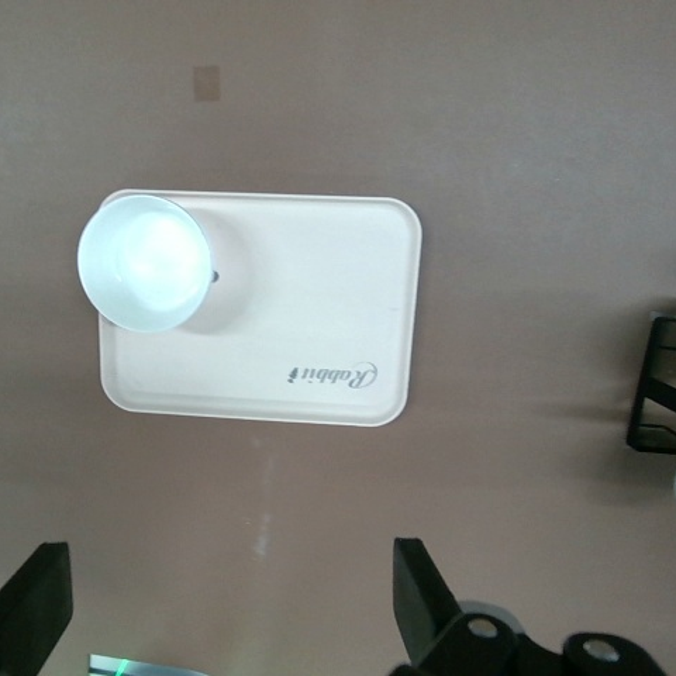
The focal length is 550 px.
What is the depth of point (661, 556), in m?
0.555
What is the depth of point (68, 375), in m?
0.569
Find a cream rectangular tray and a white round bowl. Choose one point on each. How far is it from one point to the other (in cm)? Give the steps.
Cream rectangular tray: at (335, 303), depth ≈ 52.7 cm
White round bowl: at (145, 262), depth ≈ 52.0 cm
Gap across the image ≈ 18.6 cm
Depth gap = 52.7 − 52.0 = 0.7 cm
Distance = √(gap across the image² + depth gap²) = √(18.6² + 0.7²) = 18.6 cm
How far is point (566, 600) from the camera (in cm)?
57.5
